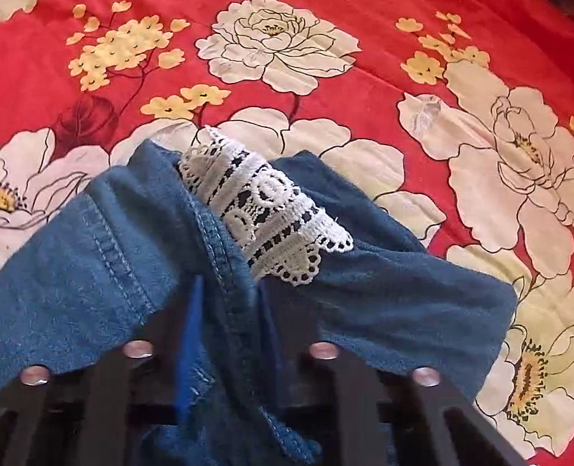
Give me the range from the camera to the spot at pixel x=464, y=107. Answer in cm. Leave out the unit.
19.9
Give me the range from the camera to the spot at pixel x=165, y=48. Answer in cm. Leave out the unit.
20.9
Give me the range from the camera to the spot at pixel x=8, y=209. Answer in cm. Leave out the unit.
14.0
Give me the range from the camera to the spot at pixel x=333, y=328. Answer in cm. Leave out the unit.
11.8
Give me the range from the camera to the spot at pixel x=289, y=410. Answer in cm. Leave out the unit.
6.7
Give me the range from the camera to the spot at pixel x=60, y=252. Answer in cm. Leave out the unit.
10.1
For this image, determine the depth of the spot at pixel x=394, y=251. Answer in cm. Leave out the unit.
13.7
